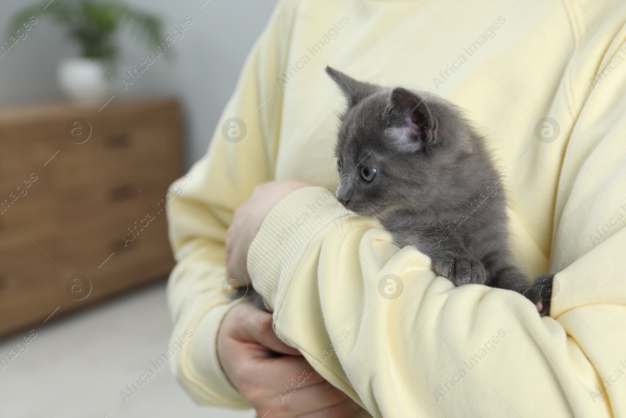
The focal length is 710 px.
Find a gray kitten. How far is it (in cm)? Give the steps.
Position in the image: (427, 183)
Endpoints: (326, 67), (544, 315)
Apparent size = √((544 − 326)² + (315 − 67)²) = 330 px
Physical size ≈ 24.7 cm
Distance = focal length × physical size / apparent size = 710 × 24.7 / 330 = 53.1 cm
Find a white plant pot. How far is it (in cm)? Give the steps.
Position in the image: (83, 80)
Endpoints: (59, 64), (107, 95)
Apparent size = √((107 − 59)² + (95 − 64)²) = 57 px
Physical size ≈ 12.1 cm
Distance = focal length × physical size / apparent size = 710 × 12.1 / 57 = 150.7 cm
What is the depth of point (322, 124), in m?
0.573
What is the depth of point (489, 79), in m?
0.520
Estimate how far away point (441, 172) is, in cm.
52.5
